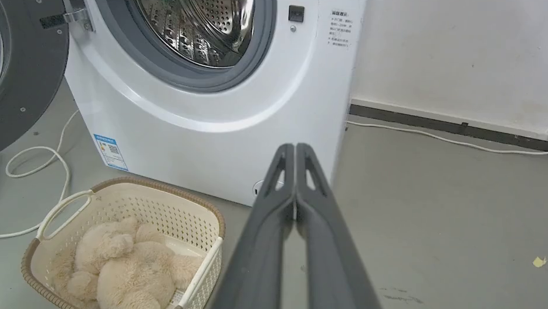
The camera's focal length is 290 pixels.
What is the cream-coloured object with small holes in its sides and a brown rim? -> It is a laundry basket.
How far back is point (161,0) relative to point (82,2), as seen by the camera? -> 125 millimetres
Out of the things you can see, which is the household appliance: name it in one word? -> Washer
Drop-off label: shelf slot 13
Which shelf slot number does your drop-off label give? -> Slot 13
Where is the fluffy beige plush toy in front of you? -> The plush toy is in the basket.
